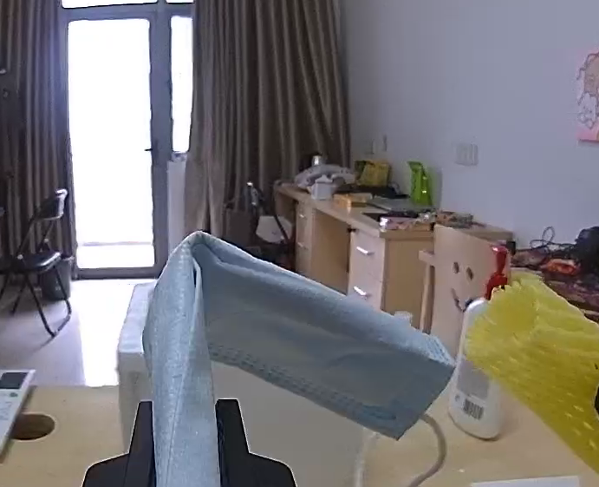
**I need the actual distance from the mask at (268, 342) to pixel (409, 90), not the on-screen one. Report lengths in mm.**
2820mm

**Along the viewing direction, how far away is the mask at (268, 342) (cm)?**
13.3cm

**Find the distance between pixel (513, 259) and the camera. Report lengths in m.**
1.372m

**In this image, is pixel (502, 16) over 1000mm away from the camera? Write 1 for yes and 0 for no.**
1

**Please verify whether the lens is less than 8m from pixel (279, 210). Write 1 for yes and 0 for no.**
1

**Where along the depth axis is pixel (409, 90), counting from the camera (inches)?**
108.4in

